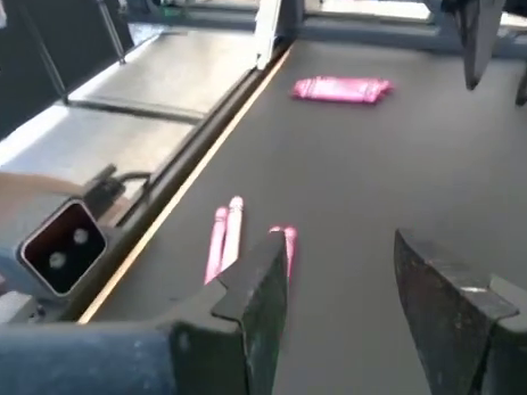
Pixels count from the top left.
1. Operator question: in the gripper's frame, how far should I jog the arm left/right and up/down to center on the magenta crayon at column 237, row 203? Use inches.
You'd move 2.4 inches to the left and 1.9 inches down.
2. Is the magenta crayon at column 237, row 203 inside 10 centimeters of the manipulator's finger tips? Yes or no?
No.
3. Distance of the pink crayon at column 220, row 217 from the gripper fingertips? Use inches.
Around 6.5 inches to the pink crayon at column 220, row 217.
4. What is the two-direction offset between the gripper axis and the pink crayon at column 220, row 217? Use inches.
The sideways and vertical offset from the gripper's axis to the pink crayon at column 220, row 217 is 2.8 inches to the left and 2.1 inches down.
